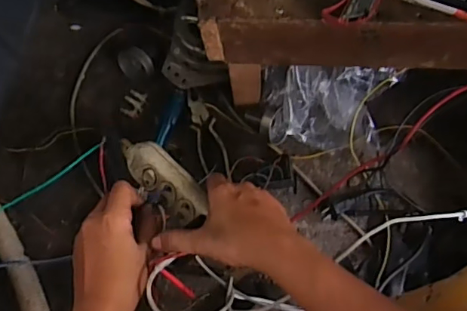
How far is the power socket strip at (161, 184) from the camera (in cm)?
52.9
